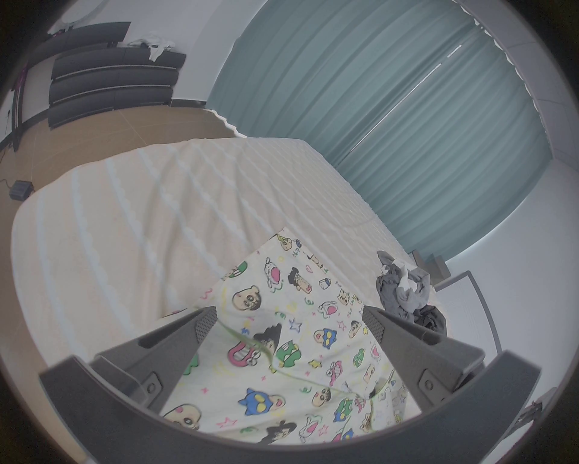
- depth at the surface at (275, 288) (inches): 10.2
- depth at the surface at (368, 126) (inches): 41.1
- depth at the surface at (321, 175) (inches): 31.7
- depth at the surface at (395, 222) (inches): 53.7
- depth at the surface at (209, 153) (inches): 14.4
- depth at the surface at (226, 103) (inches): 52.5
